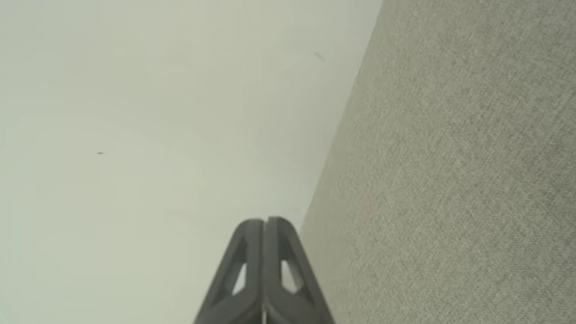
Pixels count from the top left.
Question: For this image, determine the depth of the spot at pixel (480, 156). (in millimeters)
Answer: Close to 232 millimeters.

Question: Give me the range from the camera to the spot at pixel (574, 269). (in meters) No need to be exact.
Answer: Estimated at 0.16 meters.

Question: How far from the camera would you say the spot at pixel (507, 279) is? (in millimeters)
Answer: It's roughly 194 millimeters from the lens.

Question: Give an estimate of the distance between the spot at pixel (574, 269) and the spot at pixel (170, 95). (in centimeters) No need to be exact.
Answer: Somewhere around 45 centimeters.

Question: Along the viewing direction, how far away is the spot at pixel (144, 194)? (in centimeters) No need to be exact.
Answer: It's 58 centimeters away.

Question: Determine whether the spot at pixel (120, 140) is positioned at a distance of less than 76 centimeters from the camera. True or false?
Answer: true

